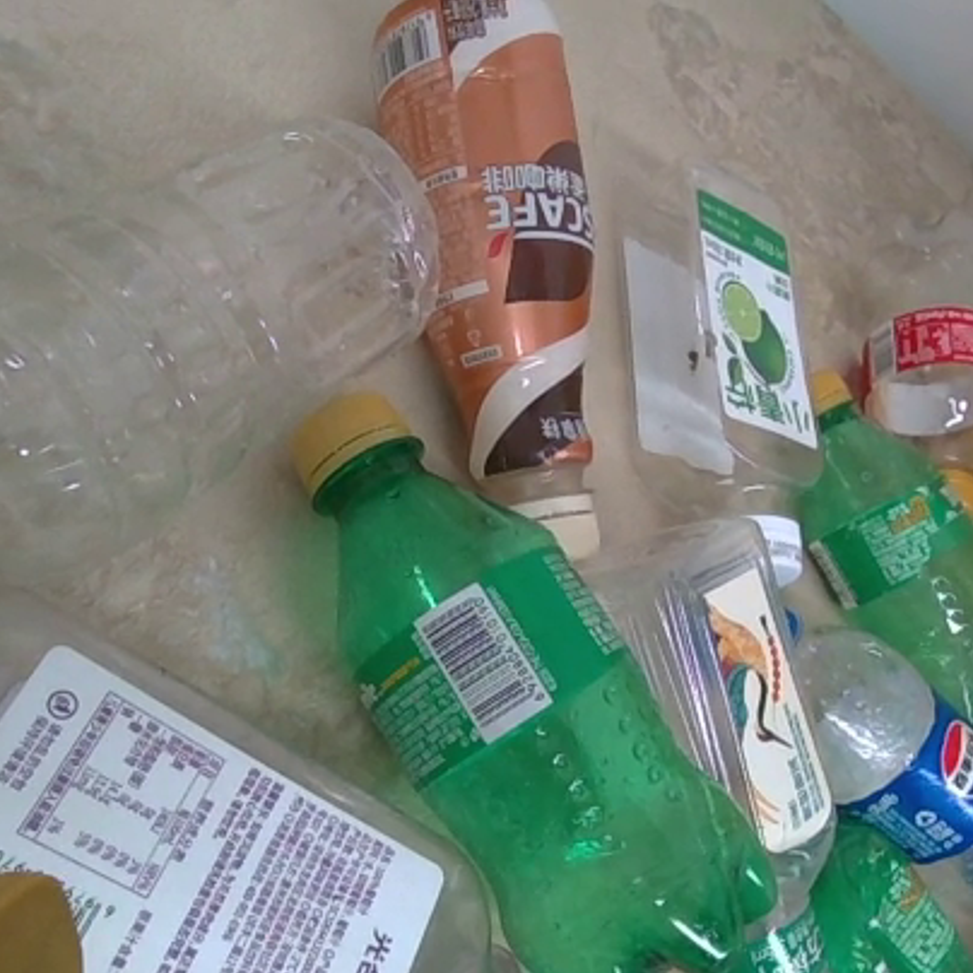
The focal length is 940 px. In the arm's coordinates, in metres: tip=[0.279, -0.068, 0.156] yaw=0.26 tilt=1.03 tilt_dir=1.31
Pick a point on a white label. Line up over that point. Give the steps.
White label: at (249, 918)
Where the gripper would land: (171, 917)
Offset right in the picture ≈ 0.015 m
Offset up in the picture ≈ 0.000 m
Picture right, in the arm's axes = (cos(yaw), sin(yaw)) = (cos(0.26), sin(0.26)) = (0.966, 0.257)
Picture up, in the arm's axes = (-sin(yaw), cos(yaw)) = (-0.257, 0.966)
Move = offset right × picture right + offset up × picture up = 0.015 × (0.966, 0.257) + 0.000 × (-0.257, 0.966) = (0.014, 0.004) m
Goal = tip + move = (0.279, -0.068) + (0.014, 0.004) = (0.293, -0.064) m
Distance to move = √(0.014² + 0.004²) = 0.015 m
Already lined up (within 0.02 m)? 0.015 < 0.02, so yes
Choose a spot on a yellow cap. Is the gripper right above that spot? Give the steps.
Yellow cap: at (360, 422)
Where the gripper would land: (171, 917)
Offset right in the picture ≈ 0.032 m
Offset up in the picture ≈ 0.116 m
Picture right, in the arm's axes = (cos(yaw), sin(yaw)) = (cos(0.26), sin(0.26)) = (0.966, 0.257)
Picture up, in the arm's axes = (-sin(yaw), cos(yaw)) = (-0.257, 0.966)
Move = offset right × picture right + offset up × picture up = 0.032 × (0.966, 0.257) + 0.116 × (-0.257, 0.966) = (0.001, 0.120) m
Goal = tip + move = (0.279, -0.068) + (0.001, 0.120) = (0.280, 0.052) m
Distance to move = √(0.001² + 0.120²) = 0.120 m
Lined up (within 0.02 m)? 0.120 ≥ 0.02, so no
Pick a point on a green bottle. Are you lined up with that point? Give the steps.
Green bottle: at (499, 682)
Where the gripper would land: (171, 917)
Offset right in the picture ≈ 0.055 m
Offset up in the picture ≈ 0.048 m
Picture right, in the arm's axes = (cos(yaw), sin(yaw)) = (cos(0.26), sin(0.26)) = (0.966, 0.257)
Picture up, in the arm's axes = (-sin(yaw), cos(yaw)) = (-0.257, 0.966)
Move = offset right × picture right + offset up × picture up = 0.055 × (0.966, 0.257) + 0.048 × (-0.257, 0.966) = (0.041, 0.061) m
Goal = tip + move = (0.279, -0.068) + (0.041, 0.061) = (0.320, -0.007) m
Distance to move = √(0.041² + 0.061²) = 0.073 m
Lined up (within 0.02 m)? 0.073 ≥ 0.02, so no
